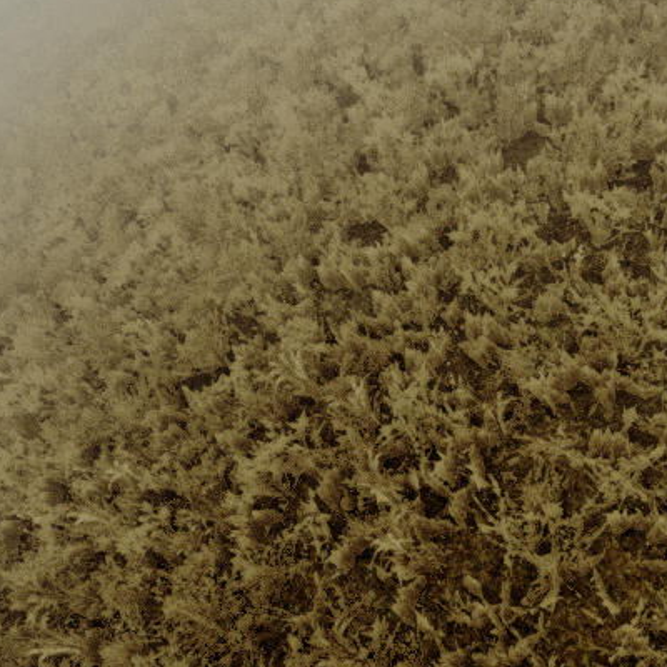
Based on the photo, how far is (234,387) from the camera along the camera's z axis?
204 inches

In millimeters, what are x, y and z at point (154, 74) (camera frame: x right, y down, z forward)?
(-4032, -5806, 11337)

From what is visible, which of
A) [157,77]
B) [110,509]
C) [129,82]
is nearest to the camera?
[110,509]

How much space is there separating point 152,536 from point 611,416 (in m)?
3.60

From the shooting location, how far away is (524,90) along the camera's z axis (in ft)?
18.9

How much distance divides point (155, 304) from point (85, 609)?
352 centimetres

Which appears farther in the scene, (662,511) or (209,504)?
(209,504)

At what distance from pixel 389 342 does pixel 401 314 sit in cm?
35

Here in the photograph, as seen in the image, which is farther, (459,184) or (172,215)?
(172,215)

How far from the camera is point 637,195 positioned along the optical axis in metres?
4.59

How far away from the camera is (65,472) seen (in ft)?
17.6

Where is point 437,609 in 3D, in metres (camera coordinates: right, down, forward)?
(0.66, 1.79, 3.65)

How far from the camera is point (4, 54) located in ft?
65.7

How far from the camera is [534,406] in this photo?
4124mm

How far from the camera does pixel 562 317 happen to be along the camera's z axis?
14.5 ft

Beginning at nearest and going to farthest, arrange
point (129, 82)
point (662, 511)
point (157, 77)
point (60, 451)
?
point (662, 511) → point (60, 451) → point (157, 77) → point (129, 82)

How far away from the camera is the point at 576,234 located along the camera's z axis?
4.79m

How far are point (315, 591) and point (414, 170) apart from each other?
13.0 feet

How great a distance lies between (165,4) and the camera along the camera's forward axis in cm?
1341

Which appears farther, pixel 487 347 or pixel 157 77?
pixel 157 77

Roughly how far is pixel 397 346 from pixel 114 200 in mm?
6313

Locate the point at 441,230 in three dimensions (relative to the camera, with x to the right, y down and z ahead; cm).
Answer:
(103, -102, 533)

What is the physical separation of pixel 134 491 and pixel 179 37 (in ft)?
35.0
